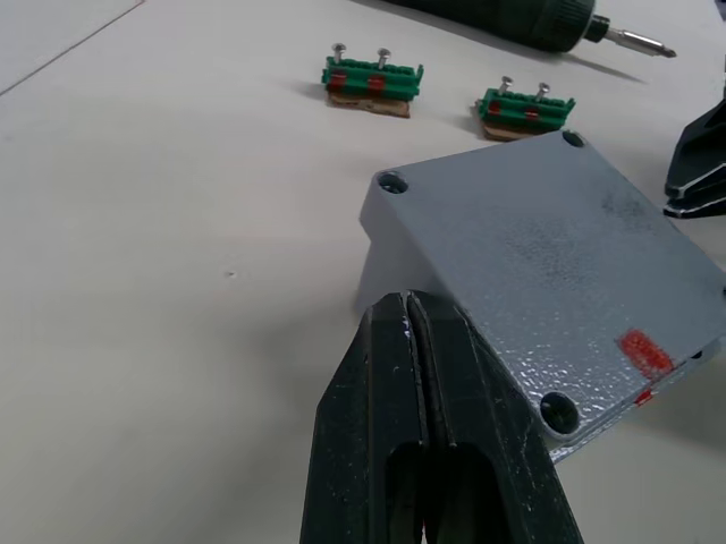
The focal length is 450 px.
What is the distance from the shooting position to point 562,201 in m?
0.122

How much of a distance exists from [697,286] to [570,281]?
37mm

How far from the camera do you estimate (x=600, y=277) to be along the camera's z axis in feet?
0.360

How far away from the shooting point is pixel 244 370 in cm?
13.3

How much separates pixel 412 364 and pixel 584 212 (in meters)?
0.078

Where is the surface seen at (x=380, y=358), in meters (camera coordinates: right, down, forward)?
(0.003, 0.015, 0.075)

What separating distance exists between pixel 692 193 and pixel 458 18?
0.702ft

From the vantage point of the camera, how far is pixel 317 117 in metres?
0.215

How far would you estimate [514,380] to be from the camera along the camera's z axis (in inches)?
3.55

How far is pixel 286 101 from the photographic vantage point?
0.217m

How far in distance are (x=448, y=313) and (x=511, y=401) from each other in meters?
0.028

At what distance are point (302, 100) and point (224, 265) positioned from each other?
4.22 inches

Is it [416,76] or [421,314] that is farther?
[416,76]

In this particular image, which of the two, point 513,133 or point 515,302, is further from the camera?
point 513,133

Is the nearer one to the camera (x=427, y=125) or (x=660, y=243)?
(x=660, y=243)

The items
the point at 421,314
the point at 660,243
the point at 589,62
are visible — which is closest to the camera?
the point at 421,314

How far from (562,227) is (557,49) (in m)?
0.241

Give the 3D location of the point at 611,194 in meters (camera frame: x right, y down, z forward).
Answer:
(0.072, -0.022, 0.129)

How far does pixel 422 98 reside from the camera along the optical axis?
244mm

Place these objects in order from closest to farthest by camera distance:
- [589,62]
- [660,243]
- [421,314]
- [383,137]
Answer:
[421,314], [660,243], [383,137], [589,62]

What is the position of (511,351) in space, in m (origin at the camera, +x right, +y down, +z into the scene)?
(0.031, 0.017, 0.094)

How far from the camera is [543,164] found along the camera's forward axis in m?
0.129

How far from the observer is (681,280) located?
0.115 metres
